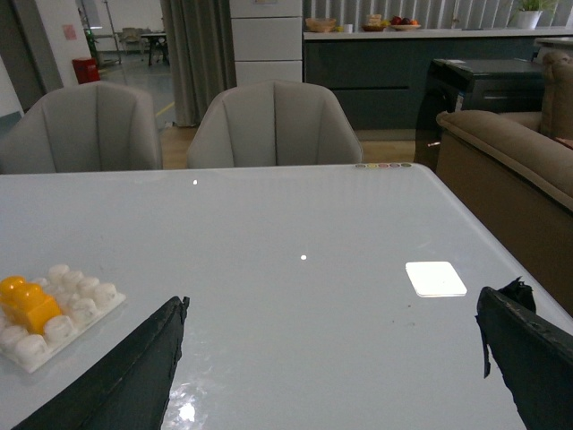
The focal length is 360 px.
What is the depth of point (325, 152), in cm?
99.4
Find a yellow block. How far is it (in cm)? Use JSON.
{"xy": [28, 305], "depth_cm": 40.0}
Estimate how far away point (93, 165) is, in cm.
104.3
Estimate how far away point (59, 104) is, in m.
1.00
